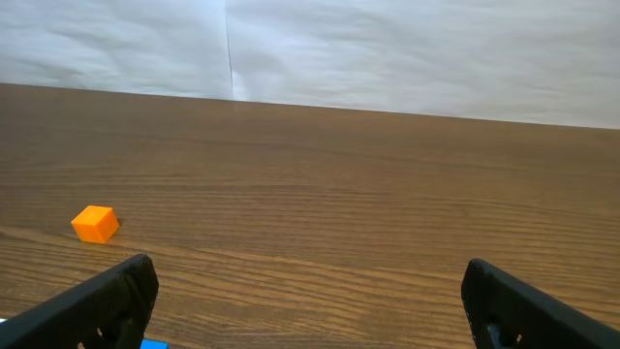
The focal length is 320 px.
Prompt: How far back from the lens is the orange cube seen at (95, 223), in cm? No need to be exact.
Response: Around 31 cm

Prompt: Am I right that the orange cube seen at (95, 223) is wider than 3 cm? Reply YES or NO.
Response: YES

